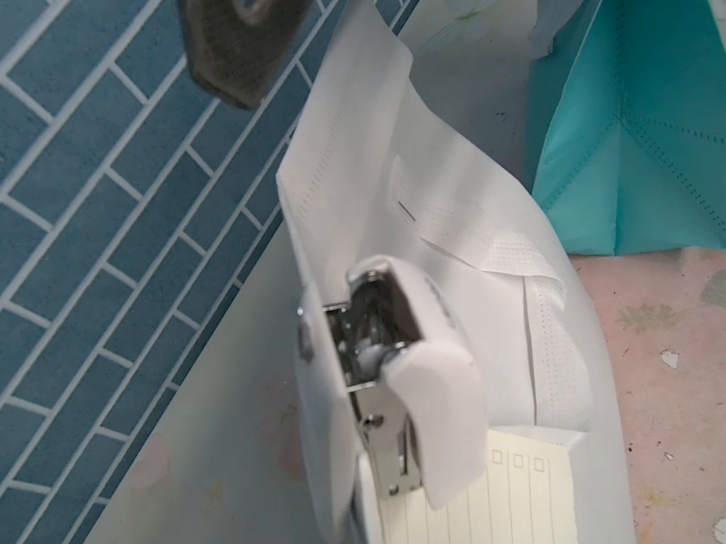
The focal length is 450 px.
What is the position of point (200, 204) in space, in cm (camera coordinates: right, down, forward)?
(-16.2, -6.0, 47.2)

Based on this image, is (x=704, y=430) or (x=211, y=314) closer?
(x=704, y=430)

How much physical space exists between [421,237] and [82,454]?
1.359ft

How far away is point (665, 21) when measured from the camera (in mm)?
232

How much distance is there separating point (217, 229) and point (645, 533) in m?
0.443

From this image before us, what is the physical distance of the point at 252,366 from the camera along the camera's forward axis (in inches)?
17.64

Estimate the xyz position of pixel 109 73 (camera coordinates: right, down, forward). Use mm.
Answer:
(-202, -146, 390)

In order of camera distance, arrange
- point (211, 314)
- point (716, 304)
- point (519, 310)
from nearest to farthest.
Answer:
point (519, 310) → point (716, 304) → point (211, 314)

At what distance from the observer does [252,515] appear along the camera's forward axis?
1.198 ft

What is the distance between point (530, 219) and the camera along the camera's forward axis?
211mm

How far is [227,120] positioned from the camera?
0.480 m

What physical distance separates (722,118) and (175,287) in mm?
450

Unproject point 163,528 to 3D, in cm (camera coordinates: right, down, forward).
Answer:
(-18.0, 21.8, 39.8)

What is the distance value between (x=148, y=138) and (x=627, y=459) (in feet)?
1.456

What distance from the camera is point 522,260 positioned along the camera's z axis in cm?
20.0

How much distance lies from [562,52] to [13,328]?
0.435m

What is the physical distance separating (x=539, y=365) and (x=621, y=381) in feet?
0.478

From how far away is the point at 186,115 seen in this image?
0.446 m

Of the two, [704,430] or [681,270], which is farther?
[681,270]

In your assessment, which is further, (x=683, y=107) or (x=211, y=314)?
(x=211, y=314)

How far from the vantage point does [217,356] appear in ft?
1.563

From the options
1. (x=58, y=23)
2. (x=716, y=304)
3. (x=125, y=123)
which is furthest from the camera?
(x=125, y=123)

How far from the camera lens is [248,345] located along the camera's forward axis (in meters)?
0.466
